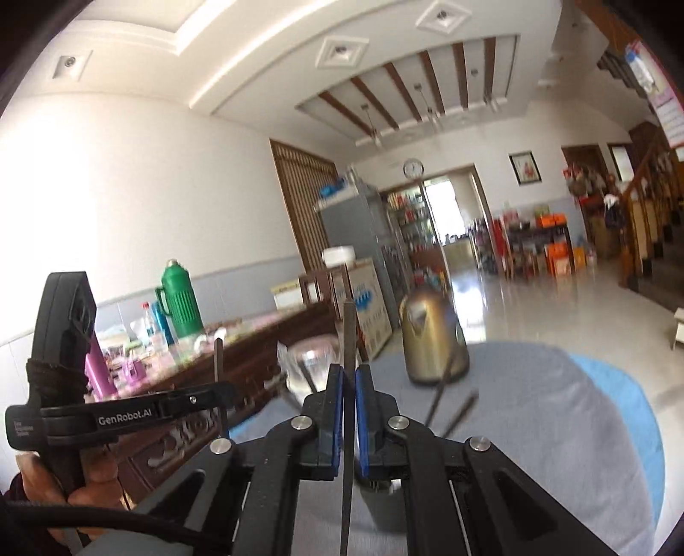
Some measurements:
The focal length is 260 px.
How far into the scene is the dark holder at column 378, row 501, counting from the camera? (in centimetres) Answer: Depth: 20.1 centimetres.
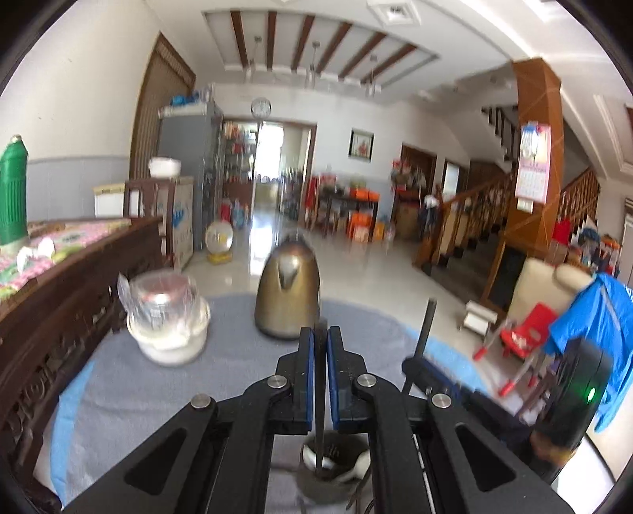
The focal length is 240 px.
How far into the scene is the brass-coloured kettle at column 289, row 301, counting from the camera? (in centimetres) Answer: Depth: 47.2 centimetres.
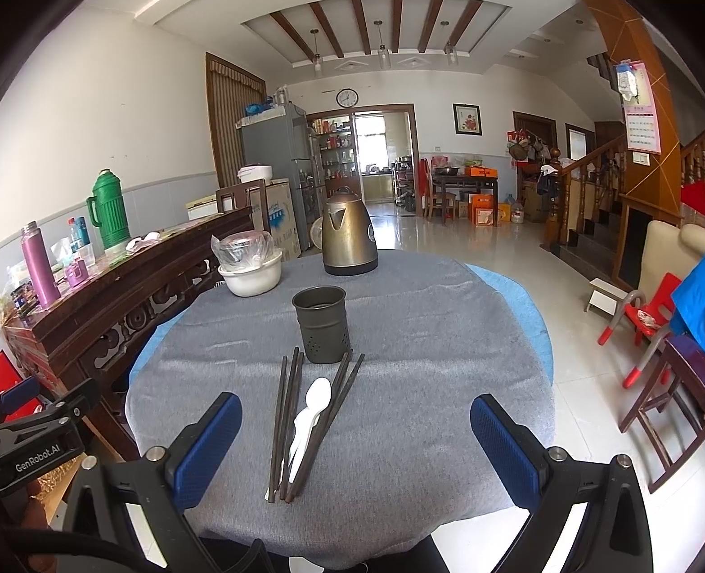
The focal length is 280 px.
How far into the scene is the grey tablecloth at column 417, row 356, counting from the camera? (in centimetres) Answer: Depth: 38.7 centimetres.
